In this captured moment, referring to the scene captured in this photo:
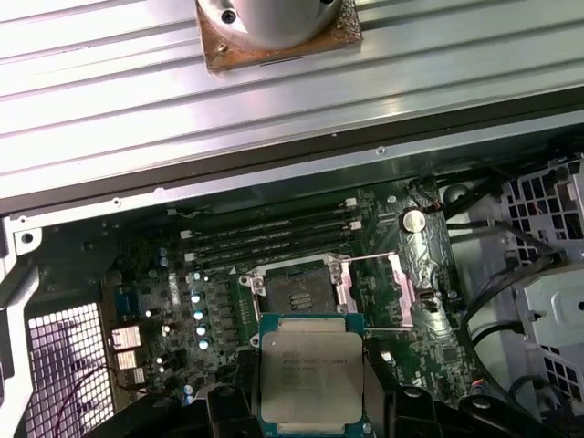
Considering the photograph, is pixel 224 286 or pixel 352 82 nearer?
pixel 224 286

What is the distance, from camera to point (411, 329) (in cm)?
32.3

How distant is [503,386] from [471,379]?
40 millimetres

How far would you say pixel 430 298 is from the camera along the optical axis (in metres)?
0.32

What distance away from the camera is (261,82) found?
1.189ft

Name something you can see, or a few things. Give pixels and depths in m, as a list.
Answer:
- cpu cover [393,285]: 0.326 m
- round coin battery [416,220]: 0.326 m

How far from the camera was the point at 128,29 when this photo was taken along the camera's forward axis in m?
0.37

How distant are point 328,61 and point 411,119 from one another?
0.21 meters

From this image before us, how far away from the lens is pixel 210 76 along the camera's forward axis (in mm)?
363

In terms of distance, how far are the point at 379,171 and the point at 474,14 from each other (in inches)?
8.68

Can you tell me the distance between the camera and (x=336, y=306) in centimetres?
32.3

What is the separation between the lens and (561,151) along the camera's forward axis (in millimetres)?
271

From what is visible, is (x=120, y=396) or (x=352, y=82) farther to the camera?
(x=352, y=82)

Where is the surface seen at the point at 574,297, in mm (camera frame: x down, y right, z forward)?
(51, 192, 242)

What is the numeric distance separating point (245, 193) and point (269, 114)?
11.5cm

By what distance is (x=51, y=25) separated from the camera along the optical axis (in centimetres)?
36.6

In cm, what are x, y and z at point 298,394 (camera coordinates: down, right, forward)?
(7.1, 0.4, 15.0)

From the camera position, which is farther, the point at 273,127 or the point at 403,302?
the point at 273,127
